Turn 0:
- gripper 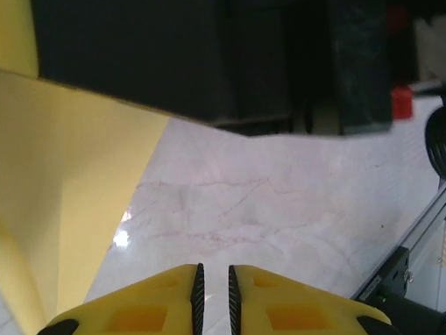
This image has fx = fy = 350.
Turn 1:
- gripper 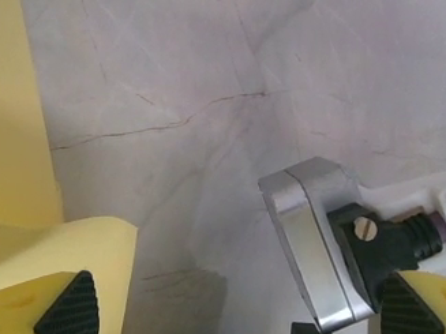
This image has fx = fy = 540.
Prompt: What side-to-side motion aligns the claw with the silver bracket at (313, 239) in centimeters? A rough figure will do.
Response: 2 centimeters right, roughly.

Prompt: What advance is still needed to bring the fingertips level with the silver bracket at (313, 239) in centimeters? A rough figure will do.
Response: I'd say 4 centimeters.

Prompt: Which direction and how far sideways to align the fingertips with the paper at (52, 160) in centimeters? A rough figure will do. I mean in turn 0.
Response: It comes to 6 centimeters left.

